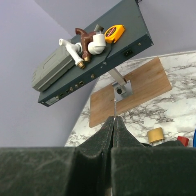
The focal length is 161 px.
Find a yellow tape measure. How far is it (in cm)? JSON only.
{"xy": [114, 32], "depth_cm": 45.8}
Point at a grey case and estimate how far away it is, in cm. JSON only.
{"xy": [51, 69], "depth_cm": 52.8}
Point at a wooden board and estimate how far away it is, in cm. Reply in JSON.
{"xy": [133, 87], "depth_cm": 77.4}
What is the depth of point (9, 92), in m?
0.706
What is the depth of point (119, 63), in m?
0.471
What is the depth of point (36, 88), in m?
0.558
